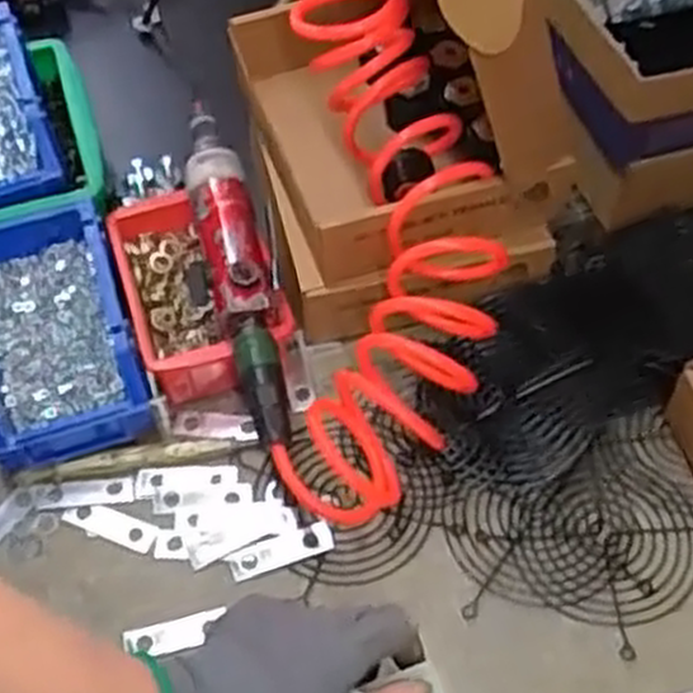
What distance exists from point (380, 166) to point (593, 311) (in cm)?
17.1

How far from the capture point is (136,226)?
692mm

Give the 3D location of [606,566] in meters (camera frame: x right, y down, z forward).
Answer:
(0.154, 0.131, 0.587)

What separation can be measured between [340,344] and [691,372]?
9.05 inches

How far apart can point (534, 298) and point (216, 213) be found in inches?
8.79

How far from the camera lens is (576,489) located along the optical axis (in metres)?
0.610

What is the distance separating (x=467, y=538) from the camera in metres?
0.599

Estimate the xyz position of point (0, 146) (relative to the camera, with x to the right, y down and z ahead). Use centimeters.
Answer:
(-23.8, -13.7, 67.8)

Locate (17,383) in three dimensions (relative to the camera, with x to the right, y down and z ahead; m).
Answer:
(-0.212, 0.024, 0.633)

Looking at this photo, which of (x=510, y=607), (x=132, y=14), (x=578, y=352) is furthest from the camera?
(x=132, y=14)

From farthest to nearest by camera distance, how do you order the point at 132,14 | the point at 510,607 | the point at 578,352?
the point at 132,14 → the point at 578,352 → the point at 510,607

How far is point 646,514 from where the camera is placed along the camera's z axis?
1.978 feet

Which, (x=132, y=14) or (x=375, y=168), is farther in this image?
(x=132, y=14)

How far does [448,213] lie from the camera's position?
62.1 cm

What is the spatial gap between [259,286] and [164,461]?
13.0 centimetres

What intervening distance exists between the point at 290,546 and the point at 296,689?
0.153 m

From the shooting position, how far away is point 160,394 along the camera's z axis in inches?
26.04

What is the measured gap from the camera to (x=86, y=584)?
591 mm

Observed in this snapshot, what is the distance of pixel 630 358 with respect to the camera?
0.618 m

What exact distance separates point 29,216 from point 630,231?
0.418 m

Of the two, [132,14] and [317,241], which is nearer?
[317,241]

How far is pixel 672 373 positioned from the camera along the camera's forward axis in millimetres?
607

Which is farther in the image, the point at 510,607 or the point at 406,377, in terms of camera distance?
the point at 406,377
